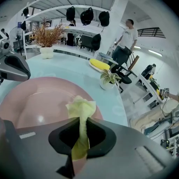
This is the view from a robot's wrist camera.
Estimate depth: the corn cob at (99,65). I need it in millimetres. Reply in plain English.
It's roughly 347 millimetres from the lens.
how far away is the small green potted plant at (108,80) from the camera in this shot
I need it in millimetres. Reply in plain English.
About 172 millimetres.
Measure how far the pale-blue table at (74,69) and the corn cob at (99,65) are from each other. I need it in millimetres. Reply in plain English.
They're about 187 millimetres apart.
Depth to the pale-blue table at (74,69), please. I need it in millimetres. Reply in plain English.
Its depth is about 262 millimetres.
